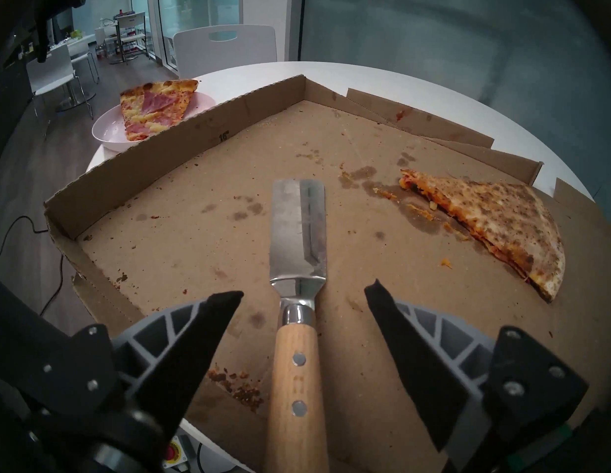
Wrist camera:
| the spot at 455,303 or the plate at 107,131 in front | spot at 455,303 |
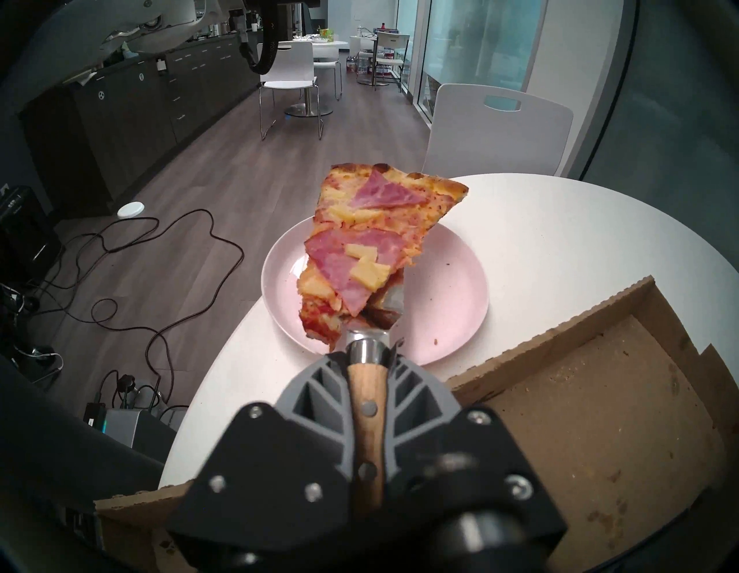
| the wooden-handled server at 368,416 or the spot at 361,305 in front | wooden-handled server at 368,416 |
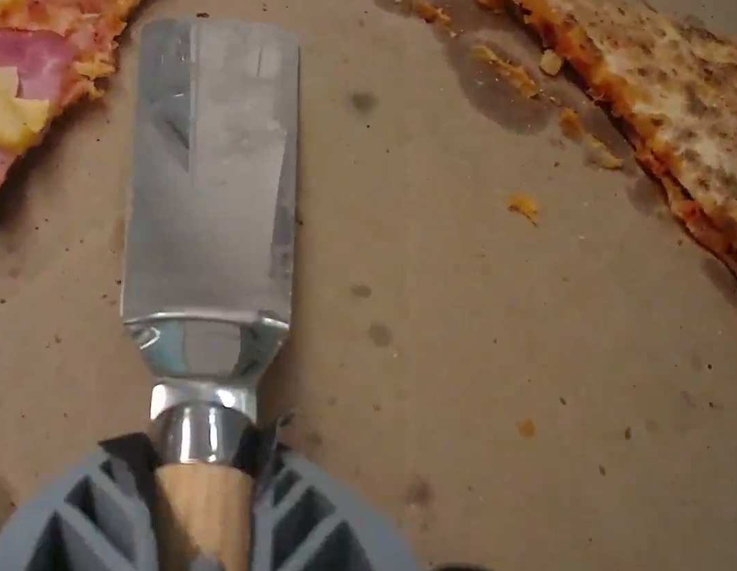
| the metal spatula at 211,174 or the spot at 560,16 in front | metal spatula at 211,174 |
